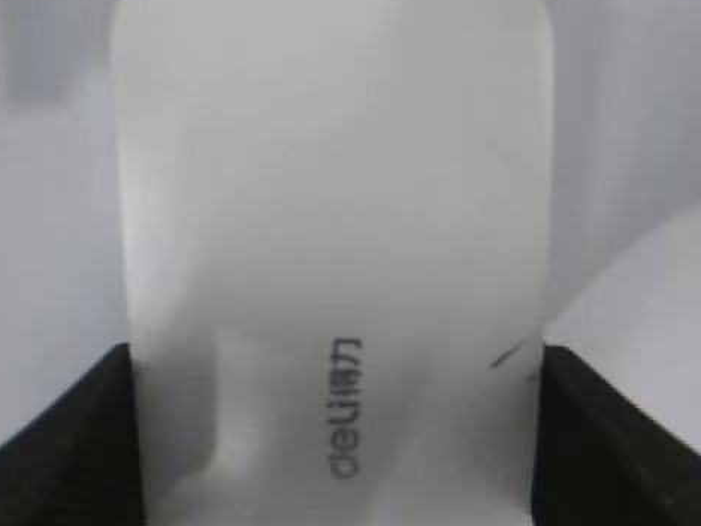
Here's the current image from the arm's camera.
What's the camera's distance to the white eraser seen at (329, 205)?
A. 104 mm
B. 48 mm

A

In the actual world, point (302, 525) is how far from the white eraser seen at (329, 205)?
A. 176 mm
B. 79 mm
C. 53 mm
D. 118 mm

C

Need to know the nearer one: point (302, 525) or point (624, 486).
A. point (302, 525)
B. point (624, 486)

B

What's the depth of point (413, 429) in this frame?
A. 205 mm
B. 114 mm

B

What's the z-distance of point (528, 100) from the camera?
A. 102 mm
B. 27 mm
C. 200 mm
D. 52 mm

A

